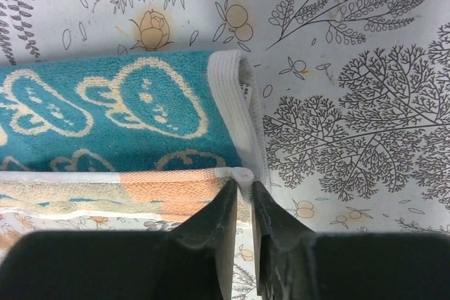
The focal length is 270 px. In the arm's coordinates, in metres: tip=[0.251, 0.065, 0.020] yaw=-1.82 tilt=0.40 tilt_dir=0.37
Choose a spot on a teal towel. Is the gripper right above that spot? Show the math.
Teal towel: pixel (120, 114)
Going straight down, the gripper lands at: (252, 164)
Offset right in the picture ≈ -0.070 m
Offset up in the picture ≈ 0.034 m
Picture right, in the arm's axes = (cos(yaw), sin(yaw)) = (cos(-1.82), sin(-1.82)) = (-0.247, -0.969)
Picture up, in the arm's axes = (-sin(yaw), cos(yaw)) = (0.969, -0.247)
Move = offset right × picture right + offset up × picture up = -0.070 × (-0.247, -0.969) + 0.034 × (0.969, -0.247) = (0.050, 0.059) m
Goal = tip + move = (0.251, 0.065) + (0.050, 0.059) = (0.301, 0.124) m
Length of the move = √(0.050² + 0.059²) = 0.077 m
Lined up (within 0.02 m)? 0.077 ≥ 0.02, so no
